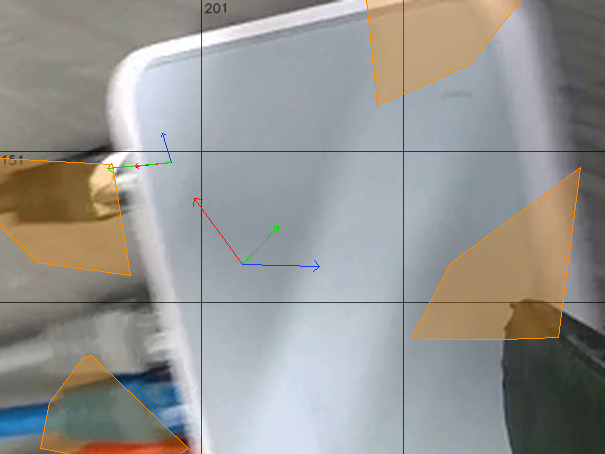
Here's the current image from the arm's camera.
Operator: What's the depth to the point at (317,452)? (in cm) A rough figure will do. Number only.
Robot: 18
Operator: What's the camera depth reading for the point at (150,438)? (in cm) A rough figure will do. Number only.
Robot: 20
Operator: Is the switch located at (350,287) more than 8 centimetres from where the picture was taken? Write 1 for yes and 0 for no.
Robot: 1
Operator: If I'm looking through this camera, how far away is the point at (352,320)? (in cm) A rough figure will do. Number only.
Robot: 17
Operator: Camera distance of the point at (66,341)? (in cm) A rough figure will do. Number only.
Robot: 21
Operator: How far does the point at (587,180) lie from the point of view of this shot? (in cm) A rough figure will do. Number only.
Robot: 17
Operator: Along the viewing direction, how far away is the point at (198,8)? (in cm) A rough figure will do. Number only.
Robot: 19
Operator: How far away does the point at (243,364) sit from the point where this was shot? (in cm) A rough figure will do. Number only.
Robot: 18
